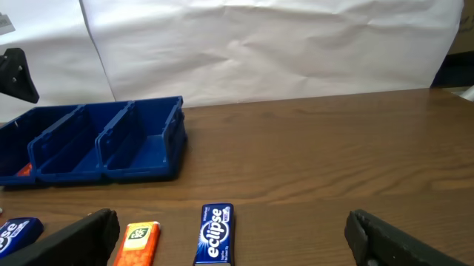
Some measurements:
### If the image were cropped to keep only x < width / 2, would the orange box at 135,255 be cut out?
no

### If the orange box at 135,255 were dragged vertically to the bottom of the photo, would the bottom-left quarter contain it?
yes

